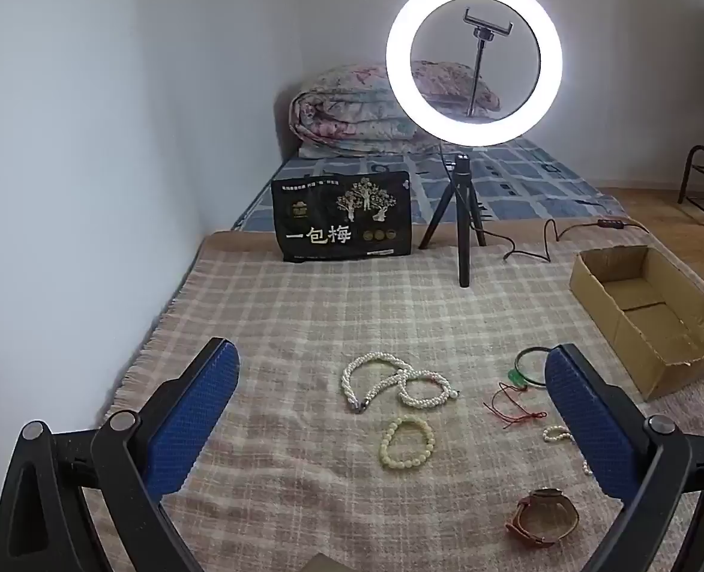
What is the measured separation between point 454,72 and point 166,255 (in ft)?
3.482

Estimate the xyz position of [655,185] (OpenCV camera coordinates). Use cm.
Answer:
(183.6, -55.6, 162.5)

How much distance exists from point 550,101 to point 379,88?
2.579 feet

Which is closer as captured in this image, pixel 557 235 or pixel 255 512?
pixel 255 512

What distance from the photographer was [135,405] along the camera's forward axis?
1.280 ft

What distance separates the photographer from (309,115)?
1.155 meters

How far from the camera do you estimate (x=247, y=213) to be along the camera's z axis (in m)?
0.915

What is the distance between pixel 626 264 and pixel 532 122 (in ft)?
0.949

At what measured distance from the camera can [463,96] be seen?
1.066m

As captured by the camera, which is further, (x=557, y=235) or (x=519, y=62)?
(x=519, y=62)

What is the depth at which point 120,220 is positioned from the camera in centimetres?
45.1

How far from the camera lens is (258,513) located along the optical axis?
29.3 cm

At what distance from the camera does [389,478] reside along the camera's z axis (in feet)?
1.052

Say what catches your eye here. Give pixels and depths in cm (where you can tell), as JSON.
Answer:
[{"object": "red cord", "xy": [514, 409]}, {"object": "white pearl necklace", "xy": [388, 380]}, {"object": "cream bead bracelet", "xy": [407, 442]}, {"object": "checked blanket", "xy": [292, 292], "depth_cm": 57.8}, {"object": "brown-strapped watch", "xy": [542, 517], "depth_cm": 25.5}]

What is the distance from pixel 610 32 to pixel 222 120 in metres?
1.860

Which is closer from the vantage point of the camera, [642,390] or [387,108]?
[642,390]

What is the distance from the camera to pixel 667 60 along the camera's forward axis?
1.173 m

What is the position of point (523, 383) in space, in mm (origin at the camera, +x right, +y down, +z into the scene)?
(195, 119, 390)
